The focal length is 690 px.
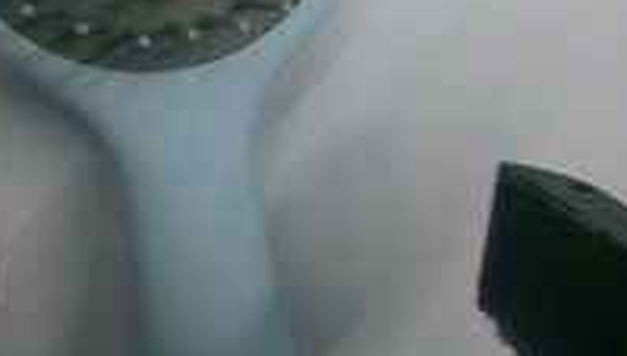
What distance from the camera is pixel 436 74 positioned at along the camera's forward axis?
0.135 m

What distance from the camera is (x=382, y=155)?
0.132 meters

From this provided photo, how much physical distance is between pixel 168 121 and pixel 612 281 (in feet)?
0.201

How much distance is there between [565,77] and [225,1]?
0.257 ft

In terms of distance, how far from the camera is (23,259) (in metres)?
0.113

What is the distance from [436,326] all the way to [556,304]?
0.049 metres

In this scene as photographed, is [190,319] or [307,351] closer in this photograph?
[190,319]

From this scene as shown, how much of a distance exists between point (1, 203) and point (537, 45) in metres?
0.105

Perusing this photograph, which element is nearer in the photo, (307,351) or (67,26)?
(67,26)

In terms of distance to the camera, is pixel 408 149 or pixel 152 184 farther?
pixel 408 149

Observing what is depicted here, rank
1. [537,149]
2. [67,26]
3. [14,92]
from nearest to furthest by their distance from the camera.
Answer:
[67,26]
[14,92]
[537,149]

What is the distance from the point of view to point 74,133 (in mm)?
116

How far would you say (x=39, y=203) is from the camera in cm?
11.4

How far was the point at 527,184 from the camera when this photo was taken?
0.300 feet

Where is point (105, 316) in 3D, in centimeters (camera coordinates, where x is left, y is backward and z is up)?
(3.6, -11.6, -2.4)

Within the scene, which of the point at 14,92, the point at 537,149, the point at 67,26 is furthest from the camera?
the point at 537,149

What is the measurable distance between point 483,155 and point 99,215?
7.3 cm

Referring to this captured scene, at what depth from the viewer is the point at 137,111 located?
4.03 inches

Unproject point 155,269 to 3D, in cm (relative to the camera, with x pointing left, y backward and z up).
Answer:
(2.4, -10.4, -1.4)

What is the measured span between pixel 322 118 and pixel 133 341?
0.053 m

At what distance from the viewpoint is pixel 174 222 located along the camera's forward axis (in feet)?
0.339

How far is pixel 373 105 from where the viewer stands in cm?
13.2

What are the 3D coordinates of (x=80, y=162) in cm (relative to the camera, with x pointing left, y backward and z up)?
(4.1, -11.6, 0.3)
